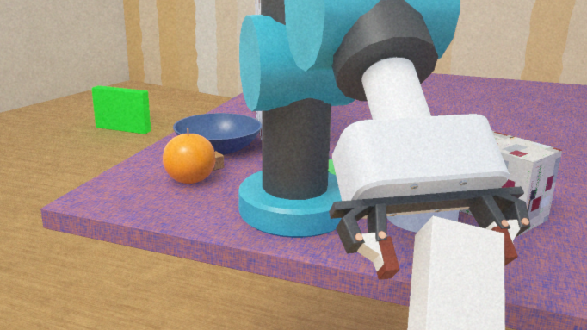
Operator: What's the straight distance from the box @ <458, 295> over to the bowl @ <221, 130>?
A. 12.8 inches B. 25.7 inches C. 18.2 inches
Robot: B
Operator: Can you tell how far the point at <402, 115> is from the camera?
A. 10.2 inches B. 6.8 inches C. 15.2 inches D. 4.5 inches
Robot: C
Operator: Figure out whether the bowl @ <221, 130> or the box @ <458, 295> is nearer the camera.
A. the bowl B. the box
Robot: B
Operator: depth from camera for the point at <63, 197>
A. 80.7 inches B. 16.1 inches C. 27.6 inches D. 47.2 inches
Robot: C
